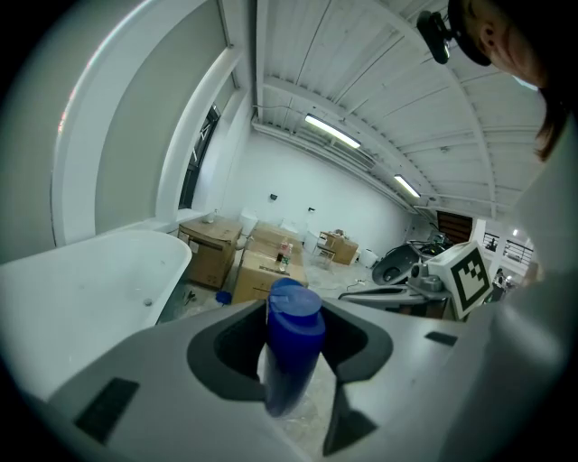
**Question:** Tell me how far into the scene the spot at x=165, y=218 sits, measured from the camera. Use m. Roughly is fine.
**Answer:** approximately 1.1 metres

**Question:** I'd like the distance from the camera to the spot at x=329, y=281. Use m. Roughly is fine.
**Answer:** approximately 2.2 metres

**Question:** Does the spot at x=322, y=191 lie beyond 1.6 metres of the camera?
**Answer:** yes

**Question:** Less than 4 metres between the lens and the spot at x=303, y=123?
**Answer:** yes

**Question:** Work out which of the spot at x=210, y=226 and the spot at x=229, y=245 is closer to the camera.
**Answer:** the spot at x=229, y=245

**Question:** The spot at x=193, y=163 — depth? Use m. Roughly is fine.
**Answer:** approximately 1.6 metres

